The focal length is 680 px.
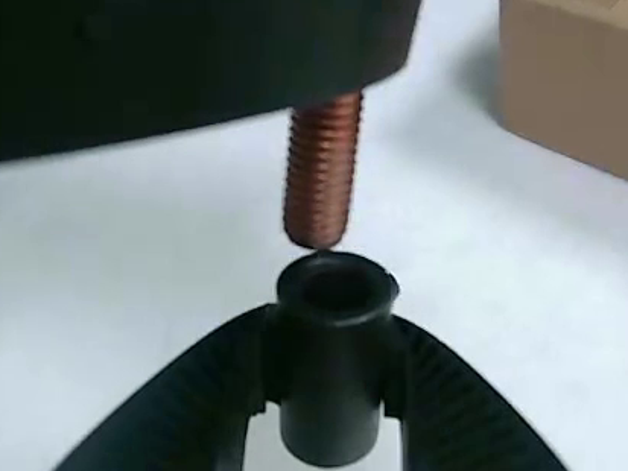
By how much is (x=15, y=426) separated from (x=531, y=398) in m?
0.17

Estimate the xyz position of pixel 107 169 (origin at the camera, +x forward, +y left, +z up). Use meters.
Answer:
(0.318, 0.093, 0.030)

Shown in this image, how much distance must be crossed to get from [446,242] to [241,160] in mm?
103

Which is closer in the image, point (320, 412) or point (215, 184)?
point (320, 412)

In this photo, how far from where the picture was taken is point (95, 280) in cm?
27.5

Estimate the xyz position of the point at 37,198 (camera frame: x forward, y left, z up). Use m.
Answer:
(0.314, 0.122, 0.017)

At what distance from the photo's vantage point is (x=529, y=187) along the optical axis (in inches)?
10.34

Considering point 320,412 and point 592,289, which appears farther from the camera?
point 592,289

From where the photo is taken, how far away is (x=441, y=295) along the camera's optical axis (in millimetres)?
238

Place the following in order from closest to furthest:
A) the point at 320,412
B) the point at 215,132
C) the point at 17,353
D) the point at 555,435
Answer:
the point at 320,412 < the point at 555,435 < the point at 17,353 < the point at 215,132

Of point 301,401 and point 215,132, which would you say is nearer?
point 301,401

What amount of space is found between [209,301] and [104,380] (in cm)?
4.5

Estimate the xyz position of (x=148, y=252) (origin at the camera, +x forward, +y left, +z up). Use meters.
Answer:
(0.279, 0.066, -0.007)

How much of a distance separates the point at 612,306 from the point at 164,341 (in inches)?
6.11

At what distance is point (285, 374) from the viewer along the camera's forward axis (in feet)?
0.40

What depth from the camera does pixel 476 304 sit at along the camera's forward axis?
0.766 ft

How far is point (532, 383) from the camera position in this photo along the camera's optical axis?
21.1 cm

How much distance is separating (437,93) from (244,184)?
9.7 centimetres

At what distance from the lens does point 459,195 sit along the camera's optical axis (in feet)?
0.88

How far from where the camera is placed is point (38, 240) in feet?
0.97

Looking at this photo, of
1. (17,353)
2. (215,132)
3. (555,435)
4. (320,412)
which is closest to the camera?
(320,412)

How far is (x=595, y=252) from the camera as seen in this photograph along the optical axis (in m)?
0.24

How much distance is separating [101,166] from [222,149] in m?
0.06
